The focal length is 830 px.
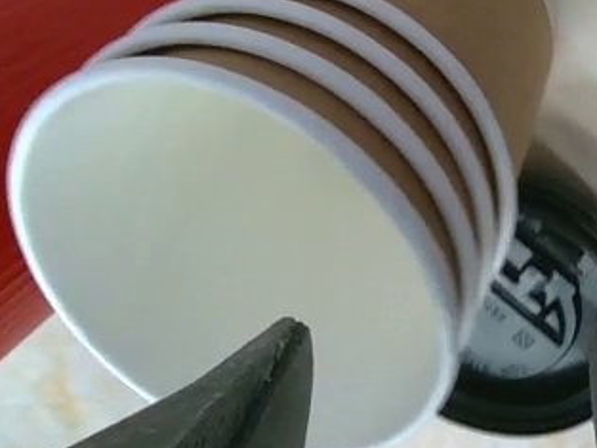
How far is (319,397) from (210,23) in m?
0.07

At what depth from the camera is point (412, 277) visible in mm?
137

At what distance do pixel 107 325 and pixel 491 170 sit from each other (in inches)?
3.28

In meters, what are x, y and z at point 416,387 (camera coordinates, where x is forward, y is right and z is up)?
(0.149, 0.022, -0.030)

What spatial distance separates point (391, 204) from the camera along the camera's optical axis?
0.419ft

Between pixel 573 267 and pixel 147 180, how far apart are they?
13.9 centimetres

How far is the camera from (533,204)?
24.3 centimetres

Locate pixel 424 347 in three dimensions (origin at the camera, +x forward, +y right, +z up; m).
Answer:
(0.146, 0.023, -0.022)

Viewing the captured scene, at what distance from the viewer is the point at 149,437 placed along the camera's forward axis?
0.10 m

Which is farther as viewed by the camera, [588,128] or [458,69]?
[588,128]

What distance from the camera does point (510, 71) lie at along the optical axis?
18.2cm

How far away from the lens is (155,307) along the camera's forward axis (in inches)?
6.98

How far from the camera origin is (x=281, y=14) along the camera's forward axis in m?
0.15

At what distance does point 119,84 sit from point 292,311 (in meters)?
0.06

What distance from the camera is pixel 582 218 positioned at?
9.52 inches

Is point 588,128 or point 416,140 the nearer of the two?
point 416,140

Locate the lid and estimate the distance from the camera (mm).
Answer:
(546, 307), 260 mm

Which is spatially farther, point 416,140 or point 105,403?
point 105,403
